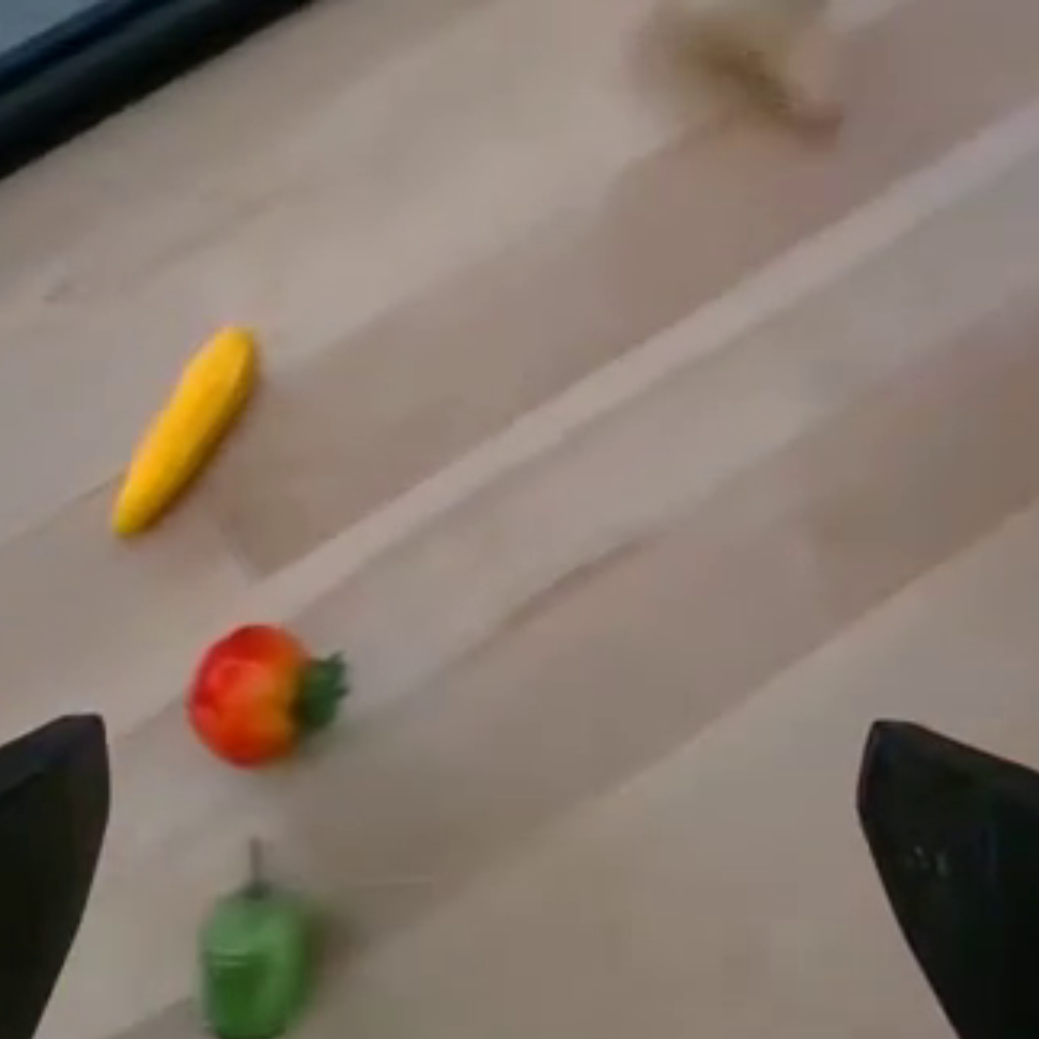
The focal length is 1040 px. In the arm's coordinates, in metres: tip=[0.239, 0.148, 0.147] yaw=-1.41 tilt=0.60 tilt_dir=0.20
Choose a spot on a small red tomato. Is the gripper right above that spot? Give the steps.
Small red tomato: pixel (264, 694)
Going straight down, the gripper lands at: (455, 821)
Error right in the image ≈ -0.045 m
Error up in the image ≈ 0.028 m
Image right, in the arm's axes = (cos(yaw), sin(yaw)) = (cos(-1.41), sin(-1.41)) = (0.160, -0.987)
Image up, in the arm's axes = (-sin(yaw), cos(yaw)) = (0.987, 0.160)
Move = error right * image right + error up * image up = -0.045 * (0.160, -0.987) + 0.028 * (0.987, 0.160) = (0.020, 0.049) m
New position = tip + move = (0.239, 0.148) + (0.020, 0.049) = (0.259, 0.197) m
Distance to move = sqrt(0.020^2 + 0.049^2) = 0.053 m
Lined up (within 0.02 m)? 0.053 >= 0.02, so no
